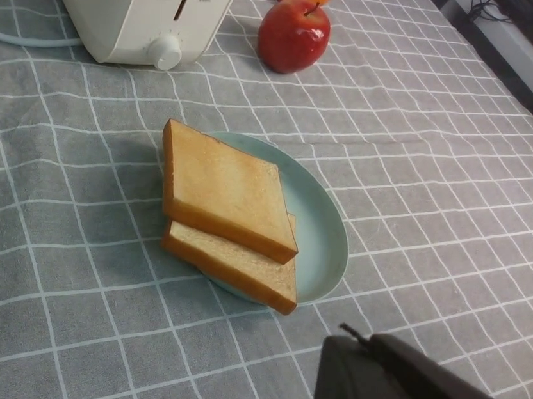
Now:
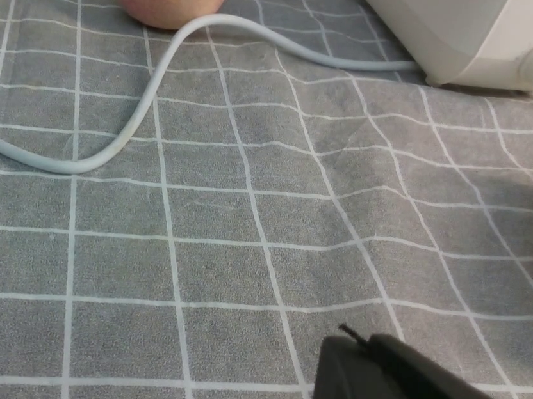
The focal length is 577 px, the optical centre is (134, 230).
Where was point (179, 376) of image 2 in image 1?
out of view
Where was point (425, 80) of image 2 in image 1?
[91, 56]
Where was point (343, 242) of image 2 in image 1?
[8, 204]
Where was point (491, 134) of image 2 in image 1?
[131, 102]
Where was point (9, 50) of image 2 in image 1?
out of view
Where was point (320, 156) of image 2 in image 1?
[0, 133]
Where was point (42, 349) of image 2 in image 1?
out of view
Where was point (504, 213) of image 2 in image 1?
[126, 167]
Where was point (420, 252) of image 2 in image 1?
[61, 206]
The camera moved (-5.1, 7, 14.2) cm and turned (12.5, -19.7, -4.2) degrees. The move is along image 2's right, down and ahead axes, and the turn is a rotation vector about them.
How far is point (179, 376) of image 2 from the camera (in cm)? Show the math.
Same point in image 1: out of view, so can't triangulate
Depth by eye ~ 23.2 cm
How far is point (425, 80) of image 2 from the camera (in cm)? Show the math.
Same point in image 1: (91, 56)
Lens distortion: small
With the camera's turn undone = (91, 56) rotated by (-12.5, 19.7, 4.2) degrees = (300, 189)
Disparity in x = 300 - 425 = -125 px
Pixels from centre = 300 - 134 = 166 px
Depth = (focal length * move right - pixels from centre * move ahead) / disparity = (577 * (-5.1) - 166 * 14.2) / (-125) = (-2942.7 - 2357.2) / (-125) = -5299.9 / (-125) = 42.4 cm
